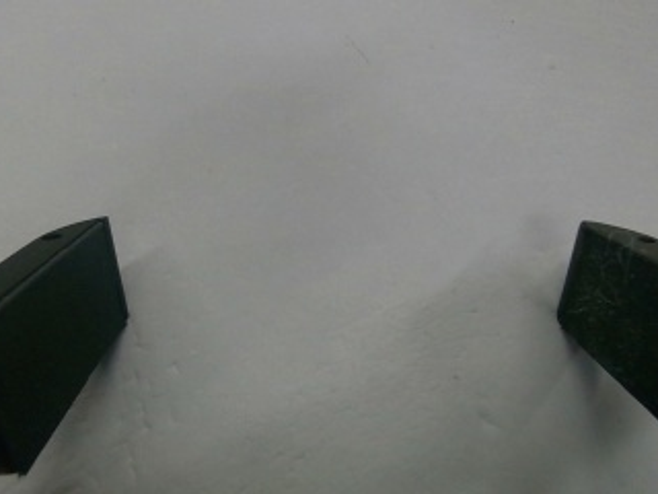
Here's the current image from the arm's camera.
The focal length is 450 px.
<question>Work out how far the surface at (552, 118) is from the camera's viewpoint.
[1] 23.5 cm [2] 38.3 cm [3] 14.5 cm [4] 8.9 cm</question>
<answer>3</answer>
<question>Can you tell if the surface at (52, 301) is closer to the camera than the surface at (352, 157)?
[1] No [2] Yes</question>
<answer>2</answer>
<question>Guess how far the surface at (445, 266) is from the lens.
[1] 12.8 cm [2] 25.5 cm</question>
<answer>1</answer>
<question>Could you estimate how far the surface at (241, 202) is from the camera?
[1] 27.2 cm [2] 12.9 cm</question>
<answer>2</answer>
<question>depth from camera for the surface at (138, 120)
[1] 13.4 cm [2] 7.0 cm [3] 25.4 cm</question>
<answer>1</answer>
